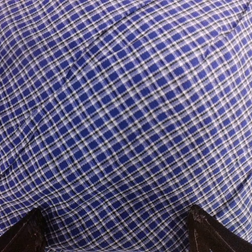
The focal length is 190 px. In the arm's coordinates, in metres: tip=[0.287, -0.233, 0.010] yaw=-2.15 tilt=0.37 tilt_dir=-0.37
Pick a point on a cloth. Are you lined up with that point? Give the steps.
Cloth: at (112, 115)
Where the gripper would land: (115, 218)
Offset right in the image ~ 0.000 m
Offset up in the image ~ 0.056 m
Image right, in the arm's axes = (cos(yaw), sin(yaw)) = (cos(-2.15), sin(-2.15)) = (-0.547, -0.837)
Image up, in the arm's axes = (-sin(yaw), cos(yaw)) = (0.837, -0.547)
Move = offset right * image right + offset up * image up = 0.000 * (-0.547, -0.837) + 0.056 * (0.837, -0.547) = (0.047, -0.031) m
New position = tip + move = (0.287, -0.233) + (0.047, -0.031) = (0.334, -0.264) m
Distance to move = sqrt(0.047**2 + (-0.031)**2) = 0.056 m
Lined up (within 0.02 m)? 0.056 >= 0.02, so no
